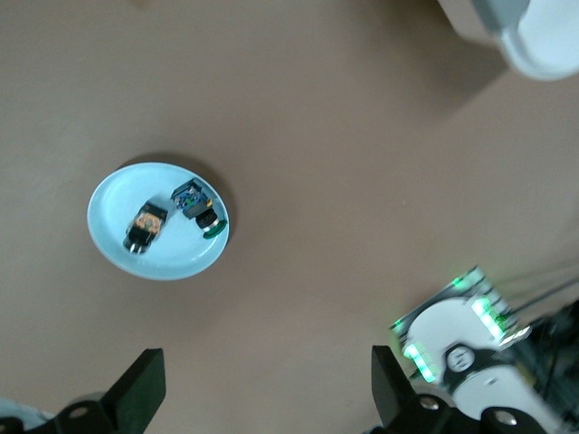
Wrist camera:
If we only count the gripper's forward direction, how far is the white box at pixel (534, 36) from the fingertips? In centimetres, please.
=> about 14.9 centimetres
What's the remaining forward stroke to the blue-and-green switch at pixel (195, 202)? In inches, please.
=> about 11.9 inches
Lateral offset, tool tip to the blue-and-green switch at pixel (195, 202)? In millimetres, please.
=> left: 117 millimetres
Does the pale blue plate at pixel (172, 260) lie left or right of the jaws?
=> left
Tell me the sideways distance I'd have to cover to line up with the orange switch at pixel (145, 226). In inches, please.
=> left: 7.4 inches
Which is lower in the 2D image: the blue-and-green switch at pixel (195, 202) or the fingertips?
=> the fingertips
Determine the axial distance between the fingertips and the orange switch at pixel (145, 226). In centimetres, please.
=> about 30.9 centimetres
